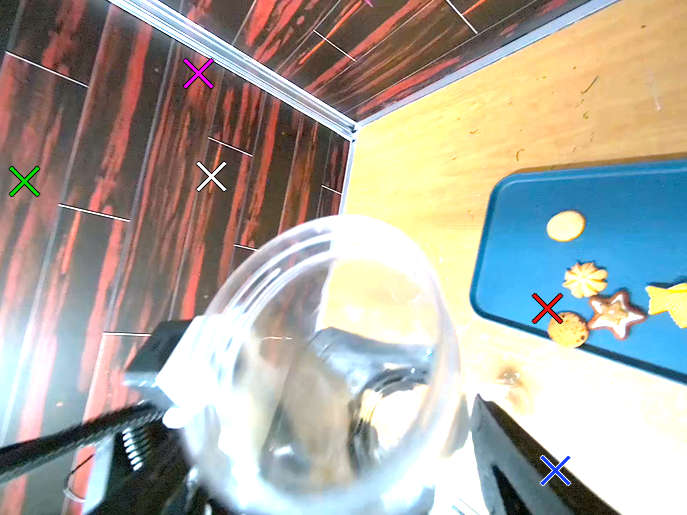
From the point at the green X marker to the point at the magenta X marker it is 40.5 cm.
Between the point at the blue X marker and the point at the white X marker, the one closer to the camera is the point at the blue X marker.
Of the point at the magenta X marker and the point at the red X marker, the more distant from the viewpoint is the point at the magenta X marker.
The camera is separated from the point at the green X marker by 53.1 cm.
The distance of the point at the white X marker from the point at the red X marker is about 72.8 cm.
